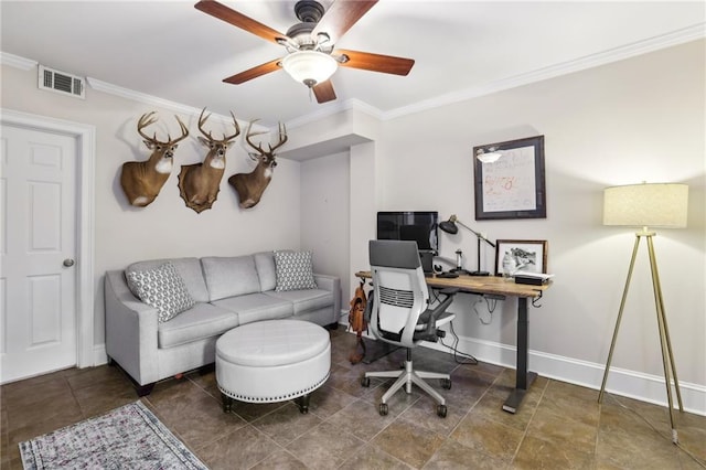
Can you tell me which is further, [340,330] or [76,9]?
[340,330]

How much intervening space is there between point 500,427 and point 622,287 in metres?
1.42

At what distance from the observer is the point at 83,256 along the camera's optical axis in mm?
2898

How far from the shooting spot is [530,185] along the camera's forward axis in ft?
9.28

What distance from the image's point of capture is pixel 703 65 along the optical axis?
2195 millimetres

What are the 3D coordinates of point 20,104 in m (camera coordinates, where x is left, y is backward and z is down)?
(2.64, -2.62, -1.04)

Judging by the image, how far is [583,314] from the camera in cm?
262

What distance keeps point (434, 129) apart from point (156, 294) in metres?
2.98

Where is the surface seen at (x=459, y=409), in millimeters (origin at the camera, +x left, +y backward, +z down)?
(-726, -2250, 1192)

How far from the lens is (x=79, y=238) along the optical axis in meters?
2.91

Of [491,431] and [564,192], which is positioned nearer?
[491,431]

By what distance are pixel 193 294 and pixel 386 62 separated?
8.86 feet

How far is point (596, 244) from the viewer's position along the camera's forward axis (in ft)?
8.38

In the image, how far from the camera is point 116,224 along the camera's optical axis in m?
3.11

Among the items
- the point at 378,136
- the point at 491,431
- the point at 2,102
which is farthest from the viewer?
the point at 378,136

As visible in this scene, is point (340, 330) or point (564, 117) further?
point (340, 330)

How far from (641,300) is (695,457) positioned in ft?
3.21

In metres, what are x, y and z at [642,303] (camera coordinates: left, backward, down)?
(-2.10, -2.39, 0.50)

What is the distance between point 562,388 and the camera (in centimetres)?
254

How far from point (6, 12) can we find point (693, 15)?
14.0ft

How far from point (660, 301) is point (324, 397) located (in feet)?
7.67

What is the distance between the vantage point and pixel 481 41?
2.33m

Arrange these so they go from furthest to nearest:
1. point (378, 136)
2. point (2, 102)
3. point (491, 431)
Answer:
point (378, 136)
point (2, 102)
point (491, 431)
